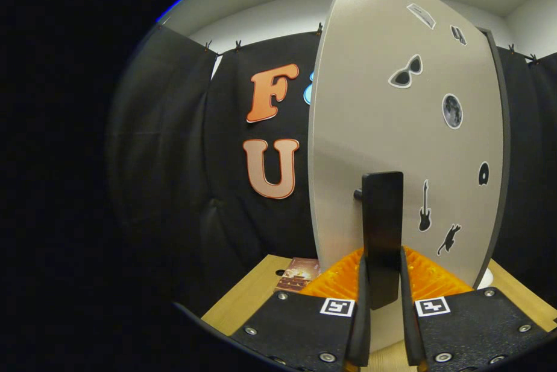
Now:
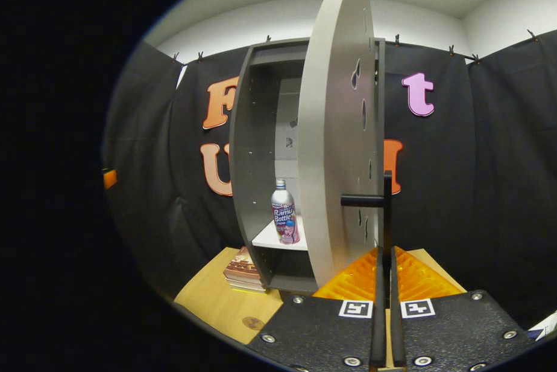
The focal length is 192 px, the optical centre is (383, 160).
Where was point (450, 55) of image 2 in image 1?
[511, 54]
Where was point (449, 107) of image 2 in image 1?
[517, 108]
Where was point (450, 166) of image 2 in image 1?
[520, 169]
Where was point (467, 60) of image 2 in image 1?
[527, 60]
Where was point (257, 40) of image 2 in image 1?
[303, 31]
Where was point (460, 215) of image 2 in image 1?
[524, 221]
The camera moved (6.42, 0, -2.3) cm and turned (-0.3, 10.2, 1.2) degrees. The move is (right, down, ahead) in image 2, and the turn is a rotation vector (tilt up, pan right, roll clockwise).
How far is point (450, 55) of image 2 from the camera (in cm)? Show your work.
In image 1: (511, 54)
Lens distortion: too large to triangulate
Depth: about 32.8 cm
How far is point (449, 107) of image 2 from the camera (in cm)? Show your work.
In image 1: (517, 108)
Lens distortion: too large to triangulate
Depth: about 32.9 cm
